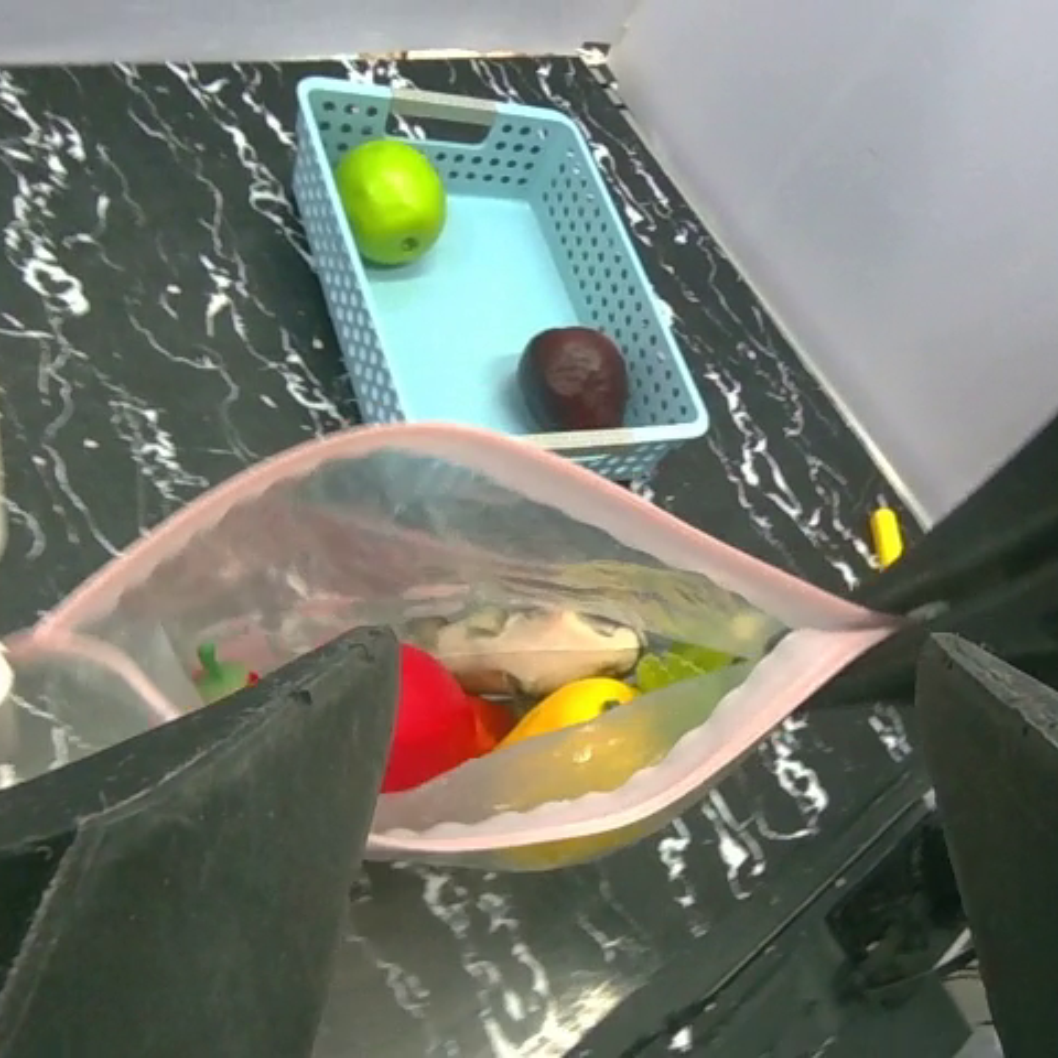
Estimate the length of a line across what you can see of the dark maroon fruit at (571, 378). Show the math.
True size ≈ 7.3 cm
Edge pixels: (519, 378), (627, 378)
Size in the image = 627 - 519 = 108 px
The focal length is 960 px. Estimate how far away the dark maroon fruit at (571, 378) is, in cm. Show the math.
Distance from the camera = focal length · true size / size in the image = 960 · 7.3 / 108 = 64.9 cm
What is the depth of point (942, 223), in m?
0.79
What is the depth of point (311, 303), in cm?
64.0
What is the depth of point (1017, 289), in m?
0.76
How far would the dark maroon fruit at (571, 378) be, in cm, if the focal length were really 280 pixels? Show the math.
Distance from the camera = focal length · true size / size in the image = 280 · 7.3 / 108 = 18.9 cm
